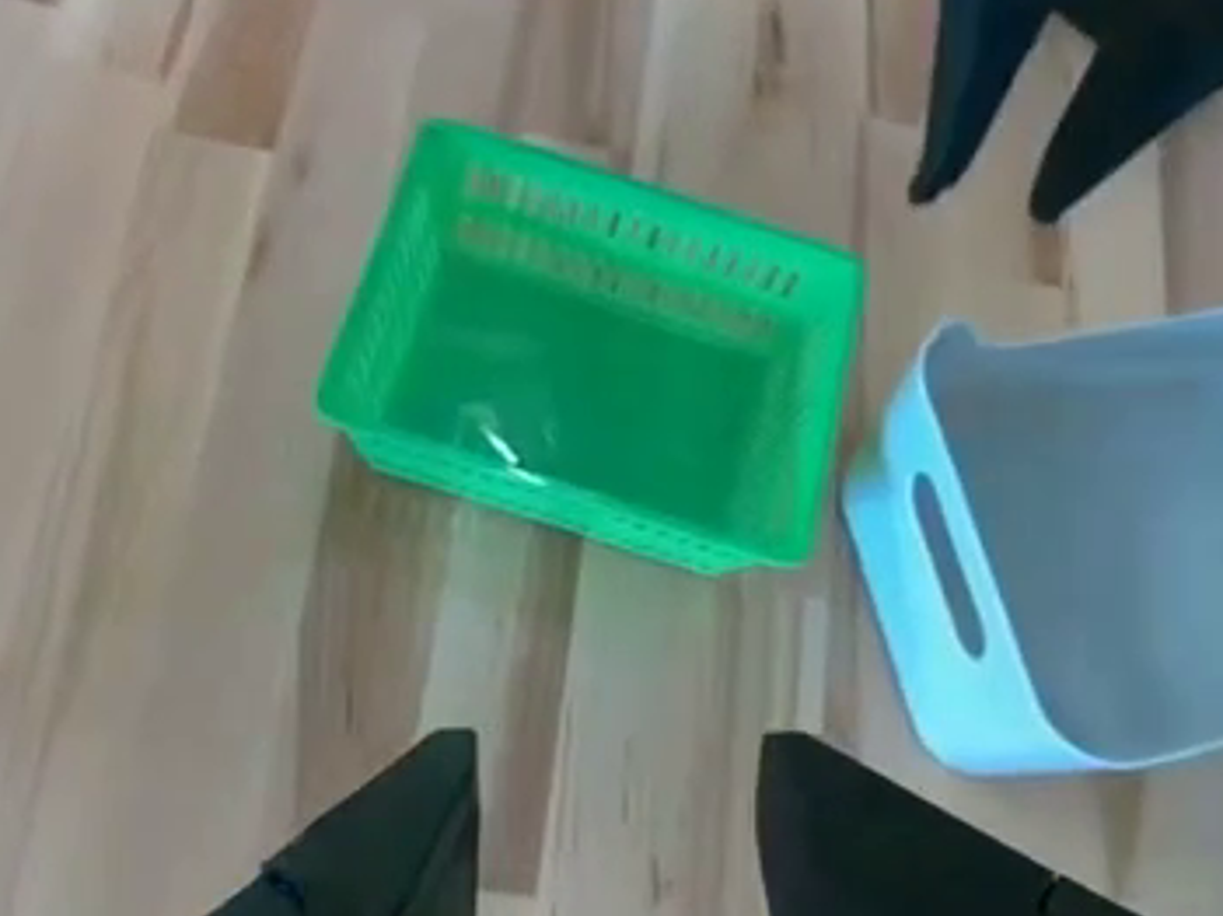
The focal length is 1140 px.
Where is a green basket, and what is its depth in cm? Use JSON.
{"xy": [592, 351], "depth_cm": 41.1}
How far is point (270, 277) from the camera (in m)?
0.403
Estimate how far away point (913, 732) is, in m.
0.389
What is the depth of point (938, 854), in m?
0.078
